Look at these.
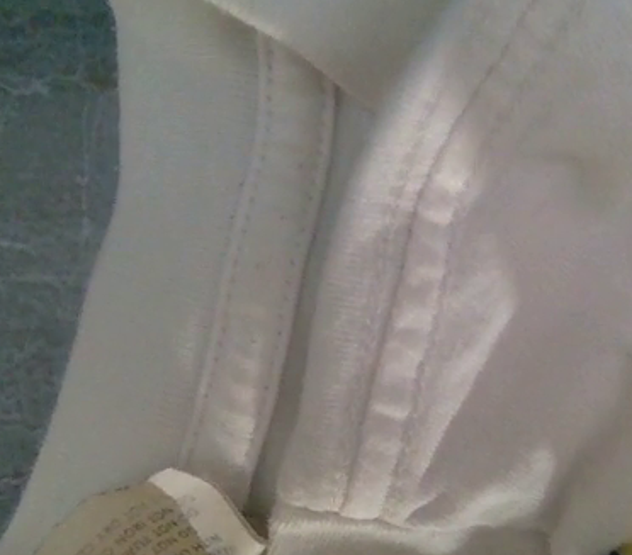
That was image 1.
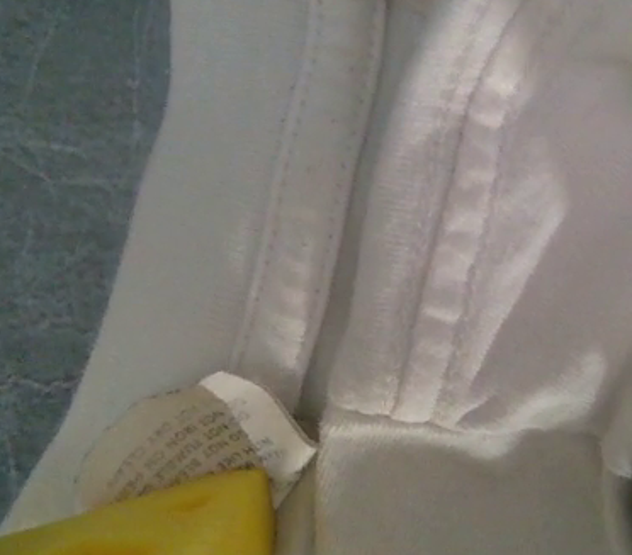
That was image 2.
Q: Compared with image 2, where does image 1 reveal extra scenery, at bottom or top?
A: top
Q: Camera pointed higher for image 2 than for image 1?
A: no
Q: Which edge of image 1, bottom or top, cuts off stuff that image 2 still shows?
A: bottom
